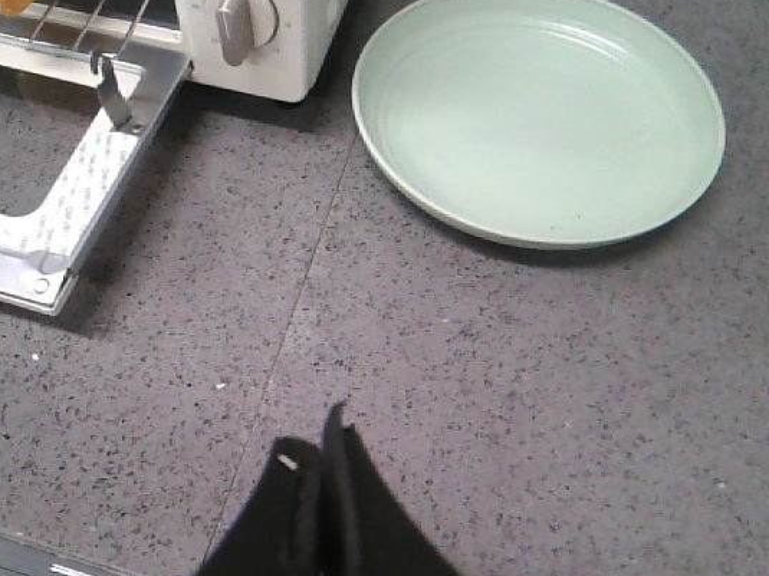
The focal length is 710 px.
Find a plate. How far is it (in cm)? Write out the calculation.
Pixel: (539, 112)
Endpoints: (354, 116), (723, 116)
Span in pixels = 723 - 354 = 369 px
True span ≈ 19.5 cm
Depth = focal length * true span / span in pixels = 710 * 19.5 / 369 = 37.5 cm
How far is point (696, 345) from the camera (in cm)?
33.8
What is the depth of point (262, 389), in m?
0.33
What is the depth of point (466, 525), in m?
0.29
